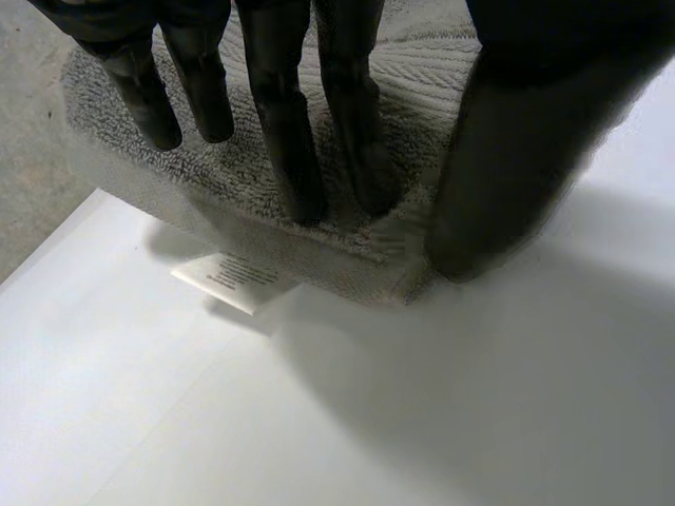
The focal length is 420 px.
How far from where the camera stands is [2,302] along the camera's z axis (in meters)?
0.381

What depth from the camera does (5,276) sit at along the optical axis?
0.553 metres

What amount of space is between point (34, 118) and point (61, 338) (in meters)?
0.433

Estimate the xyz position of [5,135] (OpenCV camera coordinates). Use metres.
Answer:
(-0.418, -0.153, 0.516)

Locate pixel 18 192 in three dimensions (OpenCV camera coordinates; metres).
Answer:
(-0.420, -0.084, 0.538)

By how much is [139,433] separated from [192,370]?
0.089 feet

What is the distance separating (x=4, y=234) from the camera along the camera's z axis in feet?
1.781

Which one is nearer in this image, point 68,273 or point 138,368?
point 138,368

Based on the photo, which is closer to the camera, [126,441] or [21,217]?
[126,441]

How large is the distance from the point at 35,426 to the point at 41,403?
13 millimetres

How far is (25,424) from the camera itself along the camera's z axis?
0.640 feet

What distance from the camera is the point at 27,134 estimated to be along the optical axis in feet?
1.730

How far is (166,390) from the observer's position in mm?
151

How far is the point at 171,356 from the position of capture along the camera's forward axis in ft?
0.530

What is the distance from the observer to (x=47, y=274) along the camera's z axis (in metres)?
0.353

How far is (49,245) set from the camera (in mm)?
508

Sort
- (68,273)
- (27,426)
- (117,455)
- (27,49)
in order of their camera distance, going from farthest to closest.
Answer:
(27,49), (68,273), (27,426), (117,455)

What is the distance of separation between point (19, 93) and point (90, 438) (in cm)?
54.0

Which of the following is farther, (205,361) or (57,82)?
(57,82)

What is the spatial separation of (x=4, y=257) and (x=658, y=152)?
0.692m

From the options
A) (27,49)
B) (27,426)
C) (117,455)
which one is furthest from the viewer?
(27,49)

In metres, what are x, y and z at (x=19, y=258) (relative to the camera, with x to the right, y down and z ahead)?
(-0.434, 0.003, 0.558)

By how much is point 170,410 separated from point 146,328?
0.178 feet
